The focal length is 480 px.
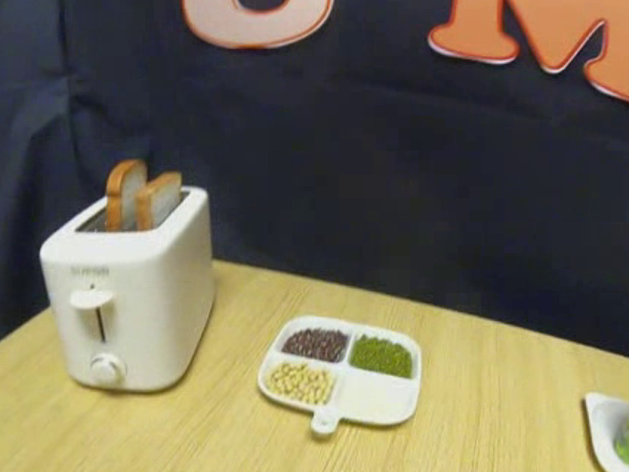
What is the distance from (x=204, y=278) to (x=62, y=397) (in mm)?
214

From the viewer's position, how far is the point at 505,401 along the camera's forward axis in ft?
1.460

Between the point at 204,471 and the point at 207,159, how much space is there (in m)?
0.628

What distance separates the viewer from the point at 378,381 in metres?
0.450

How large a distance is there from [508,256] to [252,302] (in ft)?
1.232

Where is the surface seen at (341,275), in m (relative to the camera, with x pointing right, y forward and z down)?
(0.044, 0.803, 0.075)

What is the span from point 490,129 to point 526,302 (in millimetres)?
294

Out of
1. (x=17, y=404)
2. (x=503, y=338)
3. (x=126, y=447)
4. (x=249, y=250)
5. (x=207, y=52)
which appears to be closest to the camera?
(x=126, y=447)

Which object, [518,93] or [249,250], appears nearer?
[518,93]

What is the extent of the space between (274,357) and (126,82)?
65.9cm

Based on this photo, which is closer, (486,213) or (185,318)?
(185,318)

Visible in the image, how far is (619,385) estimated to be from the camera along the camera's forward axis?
1.594 feet

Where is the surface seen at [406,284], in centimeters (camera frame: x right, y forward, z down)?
(14.5, 76.0, 8.4)

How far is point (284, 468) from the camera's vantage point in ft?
1.111

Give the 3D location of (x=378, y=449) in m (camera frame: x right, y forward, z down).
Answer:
(0.058, 0.368, 0.201)

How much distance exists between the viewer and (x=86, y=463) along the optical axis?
0.316m

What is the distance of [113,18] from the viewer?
773 millimetres

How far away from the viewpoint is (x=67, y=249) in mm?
363

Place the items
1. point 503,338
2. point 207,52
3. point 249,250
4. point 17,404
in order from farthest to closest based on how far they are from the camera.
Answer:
point 249,250 > point 207,52 > point 503,338 > point 17,404

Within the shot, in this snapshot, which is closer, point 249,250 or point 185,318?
point 185,318

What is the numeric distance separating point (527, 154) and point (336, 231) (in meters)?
0.329

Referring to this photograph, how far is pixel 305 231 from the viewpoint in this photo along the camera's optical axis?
80.4 cm

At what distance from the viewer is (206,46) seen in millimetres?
745
